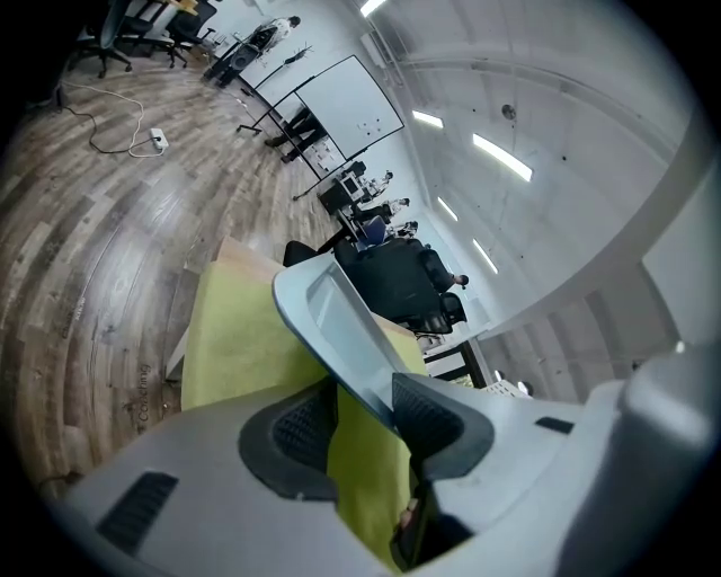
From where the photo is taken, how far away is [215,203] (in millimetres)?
910

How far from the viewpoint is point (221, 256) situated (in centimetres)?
12.6

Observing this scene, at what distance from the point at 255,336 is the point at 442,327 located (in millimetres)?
1647

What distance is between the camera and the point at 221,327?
0.10m

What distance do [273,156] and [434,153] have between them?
15.604ft

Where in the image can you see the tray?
(338,328)

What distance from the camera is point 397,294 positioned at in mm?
1110

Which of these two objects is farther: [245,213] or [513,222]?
[513,222]

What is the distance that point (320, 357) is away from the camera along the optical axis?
0.08 m

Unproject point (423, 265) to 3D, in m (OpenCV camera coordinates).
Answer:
(0.447, -0.192, 1.222)

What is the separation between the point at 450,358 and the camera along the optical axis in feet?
3.56

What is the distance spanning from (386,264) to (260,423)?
118.7 cm

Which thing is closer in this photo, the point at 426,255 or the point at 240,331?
the point at 240,331

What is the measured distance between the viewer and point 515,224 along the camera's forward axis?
304.7 centimetres

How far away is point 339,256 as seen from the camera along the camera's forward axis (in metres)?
1.30

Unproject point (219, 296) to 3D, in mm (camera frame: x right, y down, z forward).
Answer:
(-115, 5, 112)

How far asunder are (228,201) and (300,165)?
8.370 feet

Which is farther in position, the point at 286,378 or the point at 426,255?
the point at 426,255
